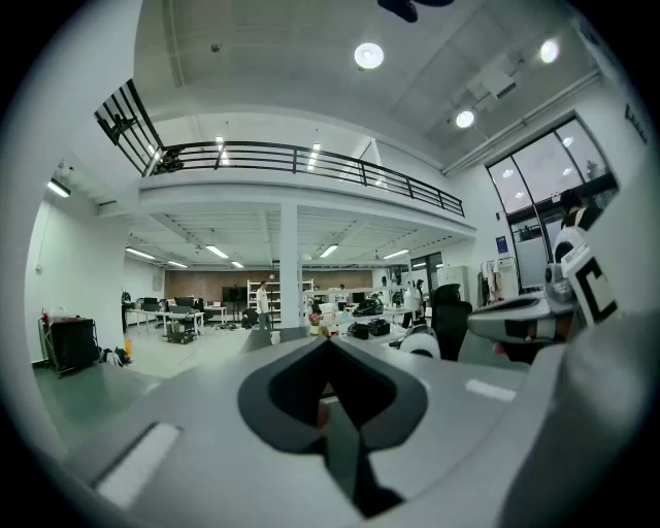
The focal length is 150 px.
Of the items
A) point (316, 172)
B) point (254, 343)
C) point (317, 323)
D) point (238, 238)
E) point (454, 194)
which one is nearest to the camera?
point (254, 343)

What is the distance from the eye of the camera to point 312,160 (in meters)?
2.518

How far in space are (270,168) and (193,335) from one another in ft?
15.938

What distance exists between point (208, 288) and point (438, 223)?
7600 millimetres

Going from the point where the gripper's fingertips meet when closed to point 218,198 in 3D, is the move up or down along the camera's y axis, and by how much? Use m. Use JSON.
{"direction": "up", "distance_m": 0.901}

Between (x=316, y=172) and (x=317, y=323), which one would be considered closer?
(x=317, y=323)

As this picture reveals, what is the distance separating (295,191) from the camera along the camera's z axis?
2.030 meters

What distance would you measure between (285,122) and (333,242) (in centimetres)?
385.5

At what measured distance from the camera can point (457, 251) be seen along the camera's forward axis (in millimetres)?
4304

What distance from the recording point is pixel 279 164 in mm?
2338

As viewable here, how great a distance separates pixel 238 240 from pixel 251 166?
7.683ft

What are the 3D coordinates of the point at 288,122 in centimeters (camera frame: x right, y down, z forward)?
(-114.3, -408.9, 349.6)

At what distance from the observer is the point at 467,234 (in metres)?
3.453

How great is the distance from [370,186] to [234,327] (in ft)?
20.741

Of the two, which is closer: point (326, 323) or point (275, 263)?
point (326, 323)

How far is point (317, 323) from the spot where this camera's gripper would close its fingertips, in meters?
1.336

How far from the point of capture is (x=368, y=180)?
279.5cm

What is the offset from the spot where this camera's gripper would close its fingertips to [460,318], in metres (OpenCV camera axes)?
(1.028, 0.372, 0.858)

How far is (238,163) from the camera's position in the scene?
2.133 metres

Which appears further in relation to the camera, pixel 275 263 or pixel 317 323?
pixel 275 263

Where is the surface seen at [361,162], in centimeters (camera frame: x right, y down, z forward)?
(66.5, -202.3, 274.5)

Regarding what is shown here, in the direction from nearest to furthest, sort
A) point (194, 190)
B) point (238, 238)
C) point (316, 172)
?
point (194, 190)
point (316, 172)
point (238, 238)

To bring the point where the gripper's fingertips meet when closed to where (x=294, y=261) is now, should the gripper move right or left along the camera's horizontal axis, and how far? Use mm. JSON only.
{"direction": "left", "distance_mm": 416}

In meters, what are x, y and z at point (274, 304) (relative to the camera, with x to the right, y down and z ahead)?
(-2.135, 1.645, 5.973)

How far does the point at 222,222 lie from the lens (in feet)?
9.017

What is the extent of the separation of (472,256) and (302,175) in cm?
525.3

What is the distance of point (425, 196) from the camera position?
10.752 feet
